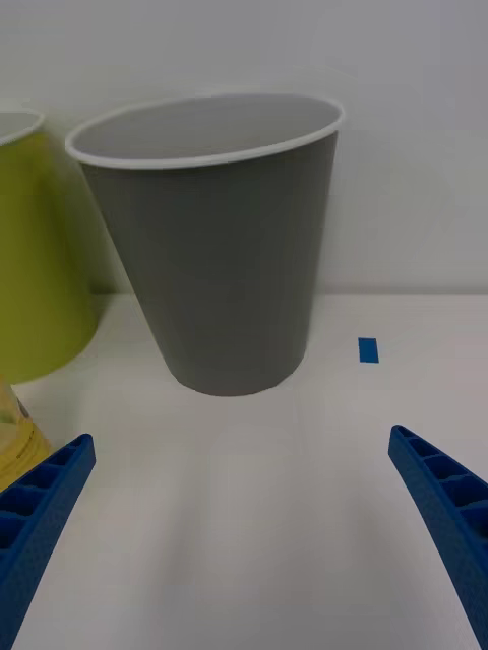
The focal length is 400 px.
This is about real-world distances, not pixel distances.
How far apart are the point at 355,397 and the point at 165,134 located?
0.31m

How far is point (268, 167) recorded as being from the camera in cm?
23.8

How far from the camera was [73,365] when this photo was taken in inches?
17.38

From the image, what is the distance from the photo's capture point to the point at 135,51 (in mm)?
359

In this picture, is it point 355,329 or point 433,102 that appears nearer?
point 433,102

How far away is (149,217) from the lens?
259mm

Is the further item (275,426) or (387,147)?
(387,147)

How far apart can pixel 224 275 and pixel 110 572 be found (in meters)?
0.22

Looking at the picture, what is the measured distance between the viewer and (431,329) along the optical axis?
43.8cm

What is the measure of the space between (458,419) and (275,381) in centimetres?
16.6

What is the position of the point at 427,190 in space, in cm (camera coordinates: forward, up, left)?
(41.9, 14.4, -19.6)

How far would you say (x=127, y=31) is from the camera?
1.150 feet

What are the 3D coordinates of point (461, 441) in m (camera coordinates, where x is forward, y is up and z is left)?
(0.330, -0.096, -0.182)

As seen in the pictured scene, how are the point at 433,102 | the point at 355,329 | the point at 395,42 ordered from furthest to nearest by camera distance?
1. the point at 355,329
2. the point at 433,102
3. the point at 395,42

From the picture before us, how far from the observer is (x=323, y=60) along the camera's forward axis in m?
0.35

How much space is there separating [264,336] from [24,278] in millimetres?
226

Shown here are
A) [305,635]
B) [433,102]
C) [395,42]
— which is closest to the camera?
[305,635]

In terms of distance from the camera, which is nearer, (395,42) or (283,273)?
(283,273)

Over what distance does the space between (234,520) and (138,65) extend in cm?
40.4

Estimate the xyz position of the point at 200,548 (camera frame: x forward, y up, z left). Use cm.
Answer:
(28.2, -15.9, 3.0)

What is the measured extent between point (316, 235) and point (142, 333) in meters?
0.25

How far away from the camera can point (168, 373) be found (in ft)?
1.38

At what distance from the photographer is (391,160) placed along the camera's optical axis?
15.87 inches
